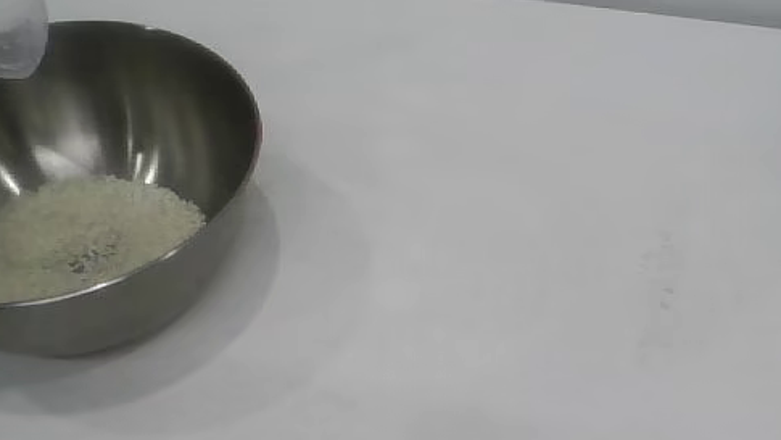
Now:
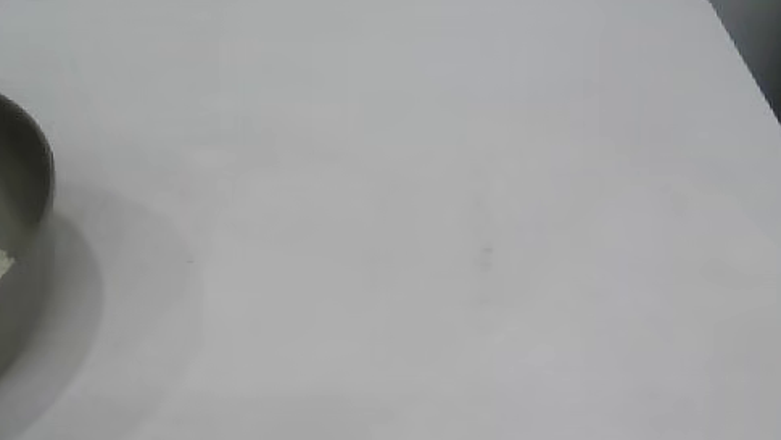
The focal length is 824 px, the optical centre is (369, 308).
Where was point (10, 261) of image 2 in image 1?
[201, 217]
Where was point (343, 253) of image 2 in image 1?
[518, 269]
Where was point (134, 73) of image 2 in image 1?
[347, 55]
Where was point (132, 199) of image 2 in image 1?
[322, 177]
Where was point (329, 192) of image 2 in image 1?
[515, 204]
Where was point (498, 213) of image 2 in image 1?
[691, 259]
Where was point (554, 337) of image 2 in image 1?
[729, 403]
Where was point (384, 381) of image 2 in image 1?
[535, 408]
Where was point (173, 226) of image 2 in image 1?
[355, 210]
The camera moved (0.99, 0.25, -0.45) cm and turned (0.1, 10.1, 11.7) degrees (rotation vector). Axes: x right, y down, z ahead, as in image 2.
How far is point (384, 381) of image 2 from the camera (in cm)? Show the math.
In image 1: (535, 408)
Lens distortion: small
With the camera's turn undone = (535, 408) rotated by (-0.1, -10.1, -11.7) degrees = (405, 387)
Disparity in x = 405 - 384 = 21 px
Pixels from centre = 405 - 369 = 36 px
Depth = (focal length * move right - pixels from centre * move ahead) / disparity = (824 * 0.99 - 36 * (-0.45)) / 21 = (815.76 - (-16.2)) / 21 = 831.96 / 21 = 39.6 cm
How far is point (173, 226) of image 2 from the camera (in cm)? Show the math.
In image 1: (355, 210)
Lens distortion: small
With the camera's turn undone = (355, 210) rotated by (-0.1, -10.1, -11.7) degrees = (189, 229)
Disparity in x = 189 - 173 = 16 px
Pixels from centre = 189 - 369 = -180 px
Depth = (focal length * move right - pixels from centre * move ahead) / disparity = (824 * 0.99 - (-180) * (-0.45)) / 16 = (815.76 - 81) / 16 = 734.76 / 16 = 45.9 cm
